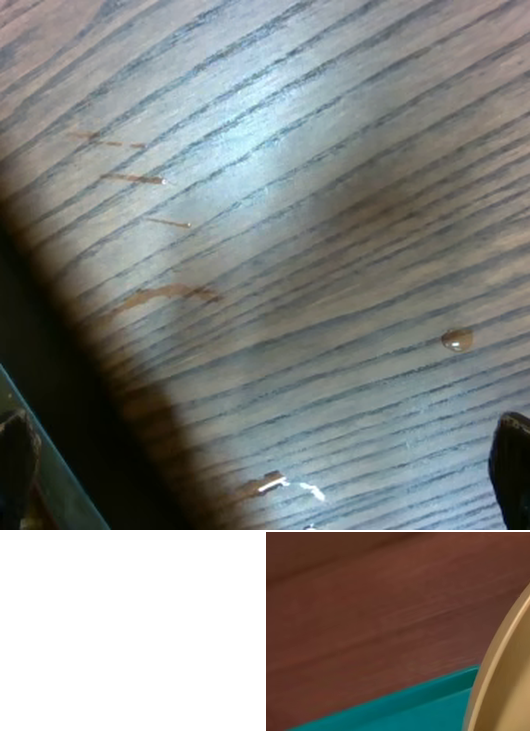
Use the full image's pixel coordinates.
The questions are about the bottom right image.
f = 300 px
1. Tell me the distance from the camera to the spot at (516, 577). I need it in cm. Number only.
35.0
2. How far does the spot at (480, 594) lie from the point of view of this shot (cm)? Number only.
35.5
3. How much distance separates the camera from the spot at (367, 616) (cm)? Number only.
40.0
